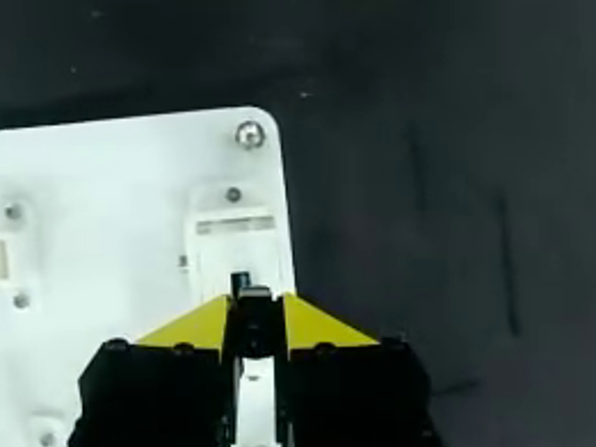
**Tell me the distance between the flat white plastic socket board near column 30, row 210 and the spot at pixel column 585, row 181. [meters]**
0.212

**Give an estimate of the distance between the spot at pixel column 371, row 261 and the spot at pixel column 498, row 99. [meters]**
0.079

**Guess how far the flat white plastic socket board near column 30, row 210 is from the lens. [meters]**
0.149

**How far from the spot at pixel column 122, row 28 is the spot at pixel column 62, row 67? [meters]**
0.027

